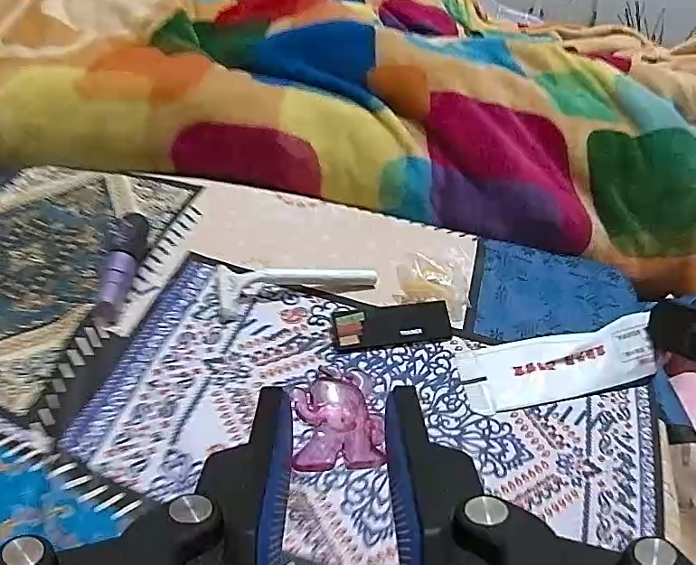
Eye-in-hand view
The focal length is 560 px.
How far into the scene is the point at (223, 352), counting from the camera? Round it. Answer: 0.32 m.
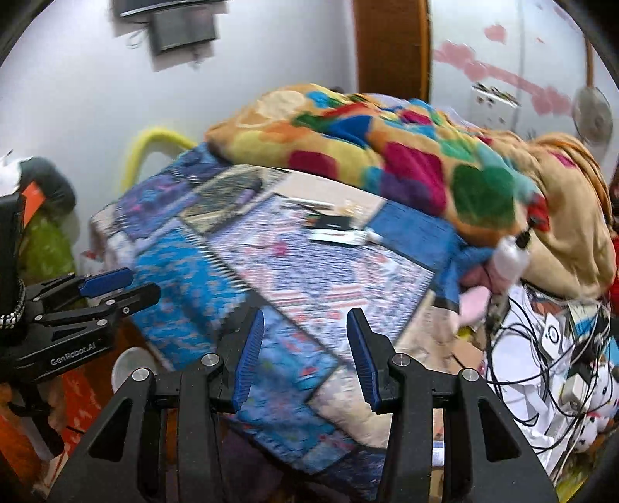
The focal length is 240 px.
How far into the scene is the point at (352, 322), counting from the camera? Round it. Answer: 0.11 m.
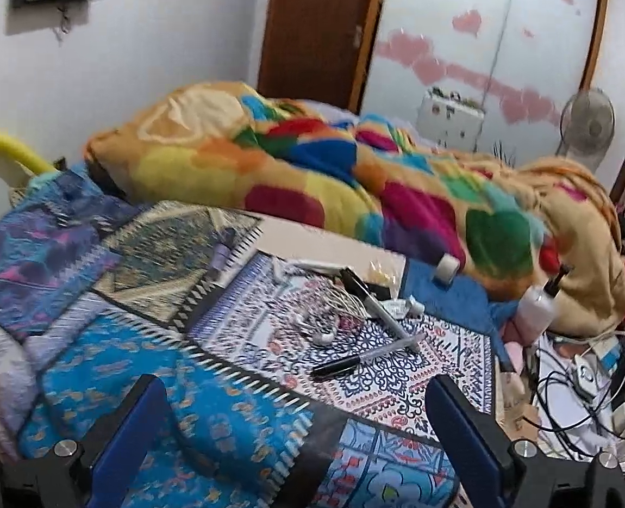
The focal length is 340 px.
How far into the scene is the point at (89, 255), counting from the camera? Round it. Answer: 0.37 m.
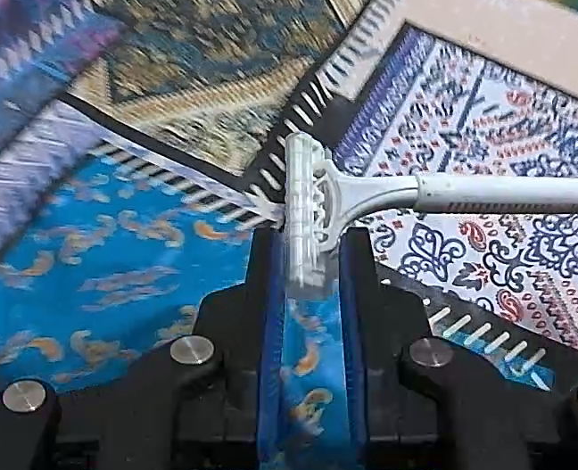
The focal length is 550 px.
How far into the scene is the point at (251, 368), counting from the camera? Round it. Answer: 0.08 m.
